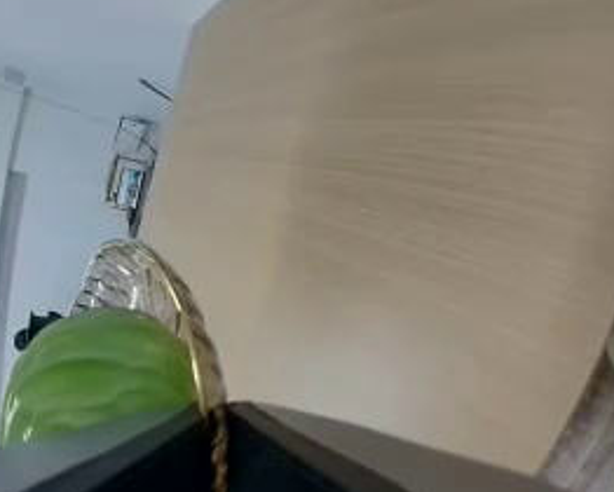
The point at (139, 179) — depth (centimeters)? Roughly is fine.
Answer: 248
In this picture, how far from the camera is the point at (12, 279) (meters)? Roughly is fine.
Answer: 2.31
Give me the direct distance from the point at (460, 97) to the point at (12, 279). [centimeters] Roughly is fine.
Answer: 331
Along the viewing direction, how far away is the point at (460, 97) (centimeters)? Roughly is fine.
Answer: 26
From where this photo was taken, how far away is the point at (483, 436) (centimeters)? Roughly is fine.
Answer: 21
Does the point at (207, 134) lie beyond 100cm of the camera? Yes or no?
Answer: no
